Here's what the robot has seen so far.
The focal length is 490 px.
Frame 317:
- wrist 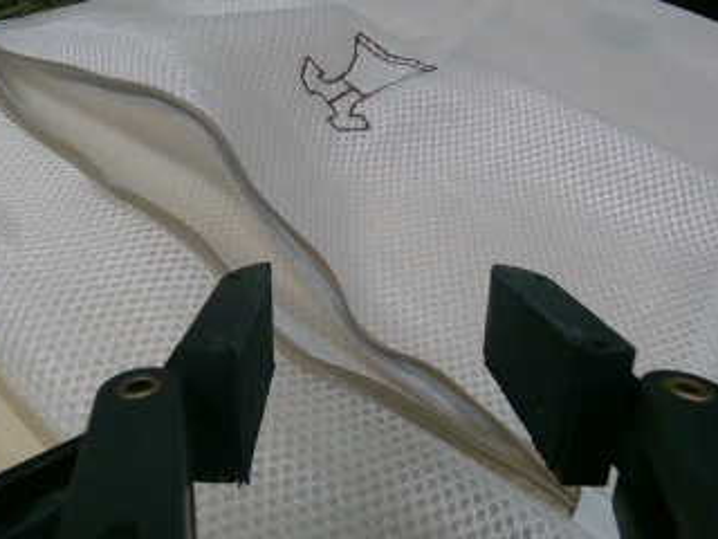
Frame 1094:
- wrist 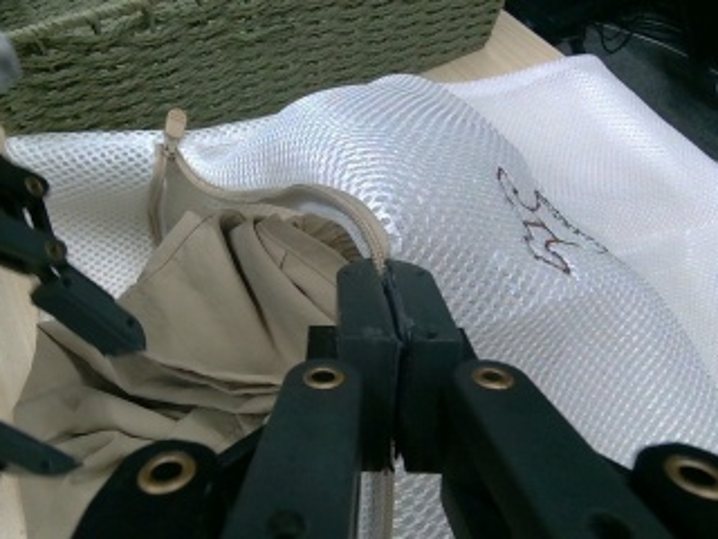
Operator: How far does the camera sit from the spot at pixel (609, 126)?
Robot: 385 mm
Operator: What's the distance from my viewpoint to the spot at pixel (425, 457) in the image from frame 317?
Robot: 150 mm
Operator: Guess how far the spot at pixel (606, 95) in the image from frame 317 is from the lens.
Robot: 298 mm
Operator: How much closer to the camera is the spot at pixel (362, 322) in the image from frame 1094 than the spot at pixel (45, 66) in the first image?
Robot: 131 mm
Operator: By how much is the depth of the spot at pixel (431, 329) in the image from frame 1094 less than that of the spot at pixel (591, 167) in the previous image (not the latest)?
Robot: 154 mm
